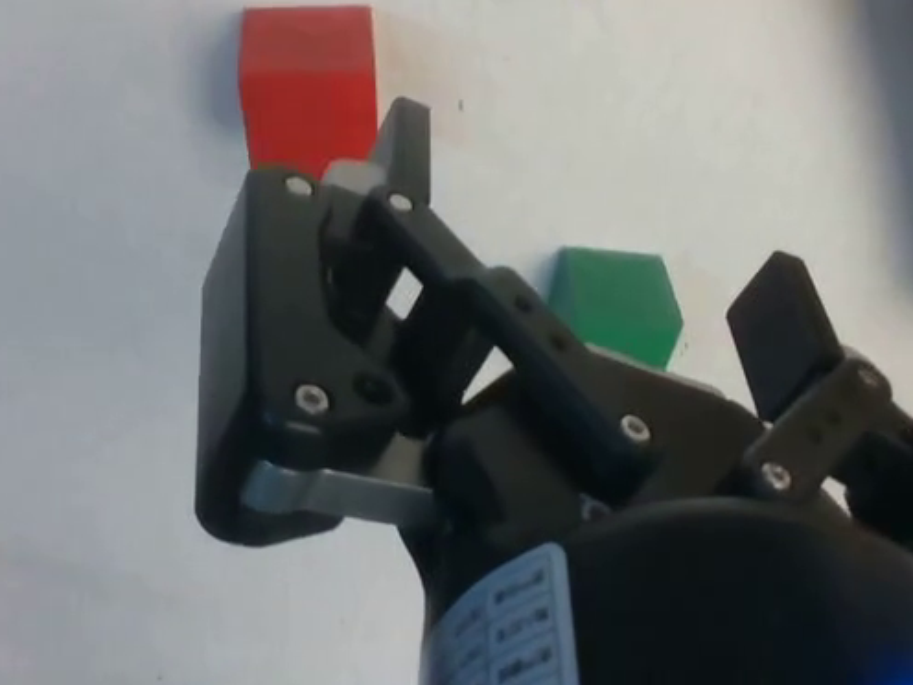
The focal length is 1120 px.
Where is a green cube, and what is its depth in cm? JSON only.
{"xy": [615, 299], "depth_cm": 50.1}
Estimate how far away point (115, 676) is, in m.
0.735
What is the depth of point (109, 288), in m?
0.522
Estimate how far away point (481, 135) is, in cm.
48.0
